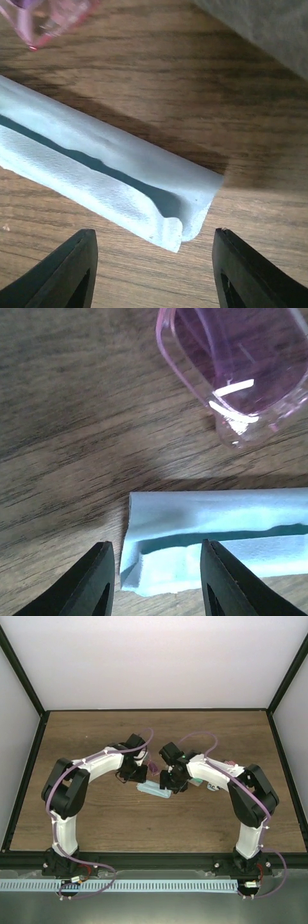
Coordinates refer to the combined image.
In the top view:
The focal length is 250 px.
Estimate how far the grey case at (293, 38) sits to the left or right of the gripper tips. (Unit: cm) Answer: Right 2.6 cm.
